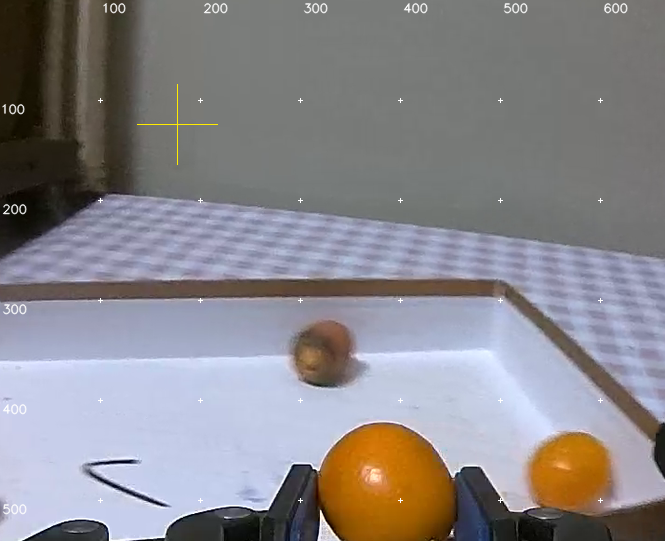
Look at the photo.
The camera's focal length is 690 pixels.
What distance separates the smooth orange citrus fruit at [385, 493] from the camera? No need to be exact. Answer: Approx. 14 centimetres
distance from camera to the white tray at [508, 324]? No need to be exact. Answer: Approx. 38 centimetres
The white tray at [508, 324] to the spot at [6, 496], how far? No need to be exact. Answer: Approx. 27 centimetres
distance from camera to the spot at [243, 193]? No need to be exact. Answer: Approx. 74 centimetres
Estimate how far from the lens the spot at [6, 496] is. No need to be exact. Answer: Approx. 25 centimetres
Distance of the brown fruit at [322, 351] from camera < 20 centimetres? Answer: No
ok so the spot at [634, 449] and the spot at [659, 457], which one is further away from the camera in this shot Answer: The spot at [634, 449]
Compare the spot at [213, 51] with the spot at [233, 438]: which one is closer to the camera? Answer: The spot at [233, 438]
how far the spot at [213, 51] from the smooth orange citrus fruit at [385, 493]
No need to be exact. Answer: Approx. 65 centimetres
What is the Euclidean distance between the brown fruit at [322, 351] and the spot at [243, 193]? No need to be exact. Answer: Approx. 42 centimetres
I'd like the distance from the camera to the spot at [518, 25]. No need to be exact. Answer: Approx. 62 centimetres
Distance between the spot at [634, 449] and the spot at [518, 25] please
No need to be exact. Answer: Approx. 48 centimetres
